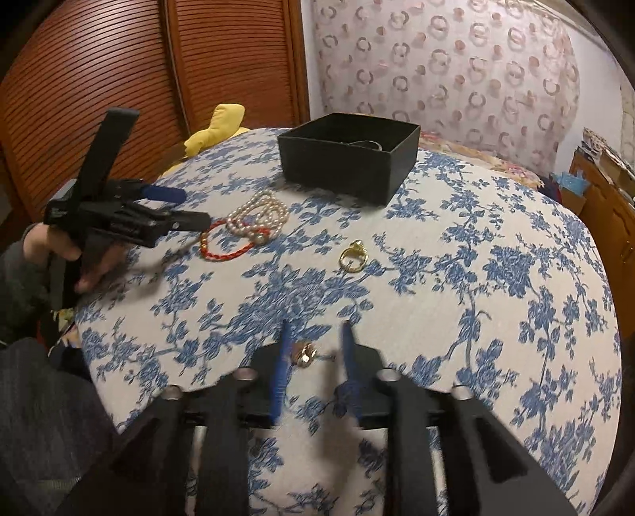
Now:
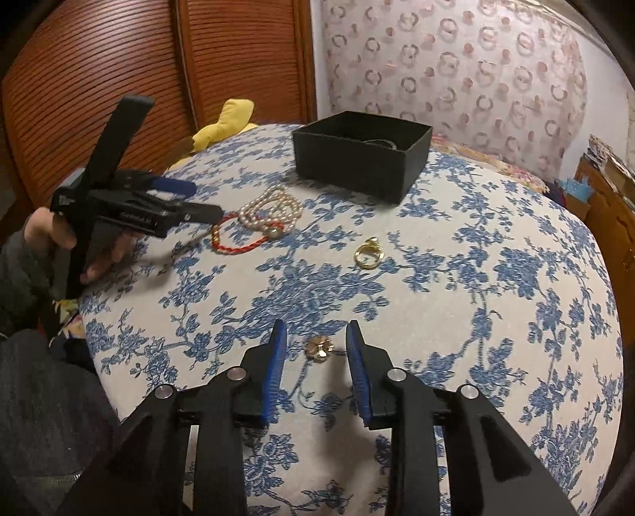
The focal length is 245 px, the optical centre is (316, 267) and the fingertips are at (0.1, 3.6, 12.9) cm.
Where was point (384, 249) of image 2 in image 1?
[368, 252]
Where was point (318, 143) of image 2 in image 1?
[306, 146]
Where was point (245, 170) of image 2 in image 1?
[234, 176]
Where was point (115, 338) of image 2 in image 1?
[110, 346]
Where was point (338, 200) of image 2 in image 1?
[324, 203]
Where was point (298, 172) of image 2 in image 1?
[286, 177]
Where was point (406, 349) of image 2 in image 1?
[392, 352]
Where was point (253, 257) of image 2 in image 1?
[240, 264]
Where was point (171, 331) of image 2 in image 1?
[161, 338]
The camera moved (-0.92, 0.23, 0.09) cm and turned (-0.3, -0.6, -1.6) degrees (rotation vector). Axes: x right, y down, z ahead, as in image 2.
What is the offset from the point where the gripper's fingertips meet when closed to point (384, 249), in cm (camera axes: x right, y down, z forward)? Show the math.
Same point in image 1: (368, 252)
Lens distortion: small
Corrected for the turn = (368, 252) rotated by (0.3, 0.6, 1.6) degrees = (371, 252)
Shift in x = 371 − 384 = -13 px
Pixels from centre = 371 − 316 = 55 px
Depth = (focal length × move right − pixels from centre × move ahead) ÷ shift = (245 × (-0.92) − 55 × 0.09) ÷ (-13) = (-225.4 − 4.95) ÷ (-13) = -230.35 ÷ (-13) = 17.7 cm
Right of the camera = (x − centre x) × depth ÷ focal length = (384 − 316) × 17.7 ÷ 245 = 4.9 cm
Down from the camera = (y − centre y) × depth ÷ focal length = (249 − 267) × 17.7 ÷ 245 = -1.3 cm
Offset = (right, down, depth) − fingertips = (4.9, -1.3, 17.7) − (0.1, 3.6, 12.9) = (4.8, -4.9, 4.8) cm
Between the fingers? no
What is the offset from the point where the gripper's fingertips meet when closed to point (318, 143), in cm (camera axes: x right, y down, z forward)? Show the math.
Same point in image 1: (306, 146)
Lens distortion: small
Corrected for the turn = (306, 146) rotated by (0.3, 0.6, 1.6) degrees = (312, 144)
Shift in x = 312 − 318 = -6 px, too small to triangulate
Estimated depth ≈ 22.6 cm
Right of the camera ≈ 0.2 cm
Down from the camera ≈ -12.7 cm
Offset = (right, down, depth) − fingertips = (0.2, -12.7, 22.6) − (0.1, 3.6, 12.9) = (0.1, -16.3, 9.7) cm
Between the fingers? no
